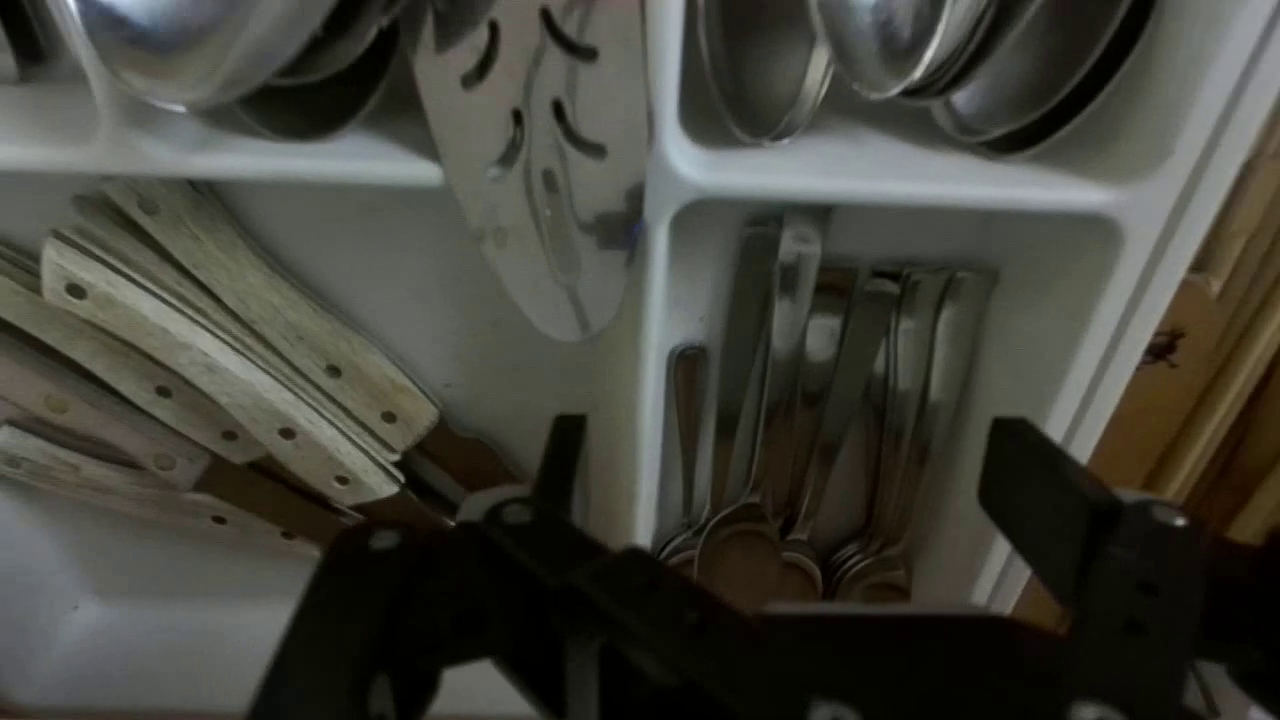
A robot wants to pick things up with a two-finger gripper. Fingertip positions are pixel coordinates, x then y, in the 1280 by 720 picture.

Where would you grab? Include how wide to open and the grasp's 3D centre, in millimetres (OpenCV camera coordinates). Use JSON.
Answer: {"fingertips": [[213, 408], [298, 348]], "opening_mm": 40, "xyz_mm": [-123, 5, 232]}

